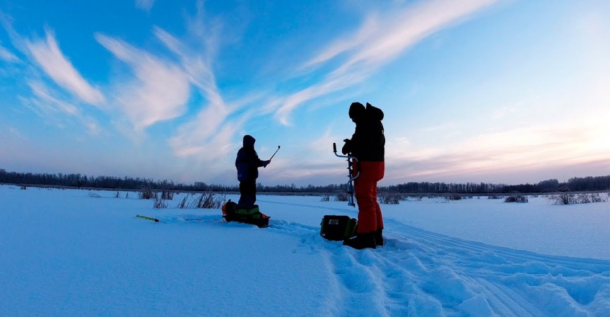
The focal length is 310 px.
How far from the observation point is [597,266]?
272cm

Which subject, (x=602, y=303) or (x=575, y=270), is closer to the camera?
(x=602, y=303)

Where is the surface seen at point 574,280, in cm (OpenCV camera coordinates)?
(199, 90, 226)

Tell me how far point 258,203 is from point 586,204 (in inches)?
466

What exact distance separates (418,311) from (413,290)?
37cm

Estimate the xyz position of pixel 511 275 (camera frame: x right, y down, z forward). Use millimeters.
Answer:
(1684, 954, 2498)

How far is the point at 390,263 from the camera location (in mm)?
3057

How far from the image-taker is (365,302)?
1869mm

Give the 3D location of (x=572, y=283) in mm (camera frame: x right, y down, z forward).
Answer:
(1910, 897, 2186)

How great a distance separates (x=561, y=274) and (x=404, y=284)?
135cm

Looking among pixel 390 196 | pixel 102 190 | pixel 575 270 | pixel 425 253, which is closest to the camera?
pixel 575 270

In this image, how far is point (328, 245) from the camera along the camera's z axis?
387 centimetres

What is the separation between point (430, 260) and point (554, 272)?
100cm

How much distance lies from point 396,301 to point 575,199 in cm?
1419

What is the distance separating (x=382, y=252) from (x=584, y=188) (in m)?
58.1

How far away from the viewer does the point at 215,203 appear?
10.2 m

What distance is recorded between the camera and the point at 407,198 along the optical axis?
22453 millimetres

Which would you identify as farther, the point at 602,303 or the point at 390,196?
the point at 390,196

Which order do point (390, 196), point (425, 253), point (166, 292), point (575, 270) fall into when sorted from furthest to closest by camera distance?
1. point (390, 196)
2. point (425, 253)
3. point (575, 270)
4. point (166, 292)

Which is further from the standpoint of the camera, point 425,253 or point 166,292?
point 425,253

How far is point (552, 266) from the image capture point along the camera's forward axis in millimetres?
2779

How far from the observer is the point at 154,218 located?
5.61m

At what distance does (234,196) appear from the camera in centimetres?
2722
